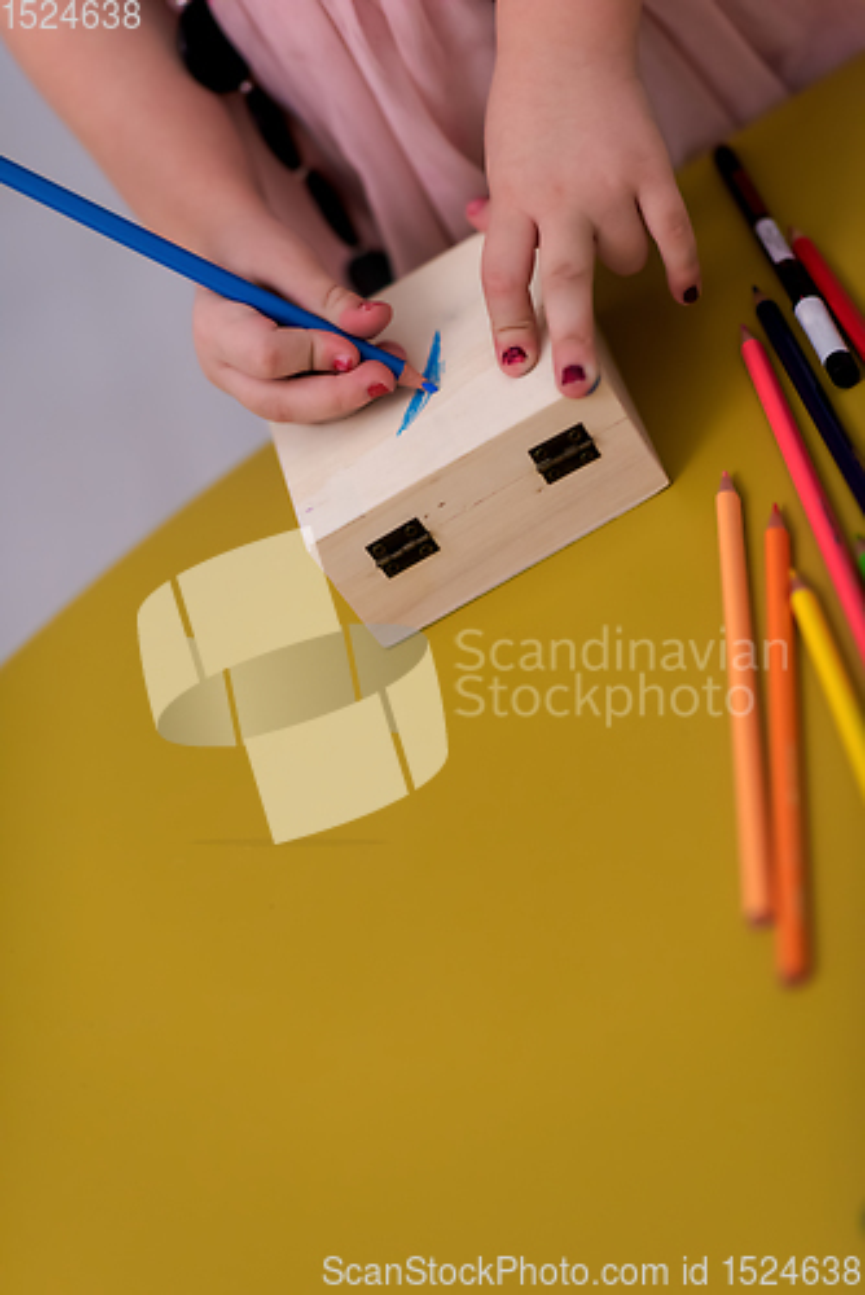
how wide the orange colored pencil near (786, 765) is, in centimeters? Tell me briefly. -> Around 0.9 centimeters across.
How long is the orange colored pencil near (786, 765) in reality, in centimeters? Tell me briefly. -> It's about 15.7 centimeters long.
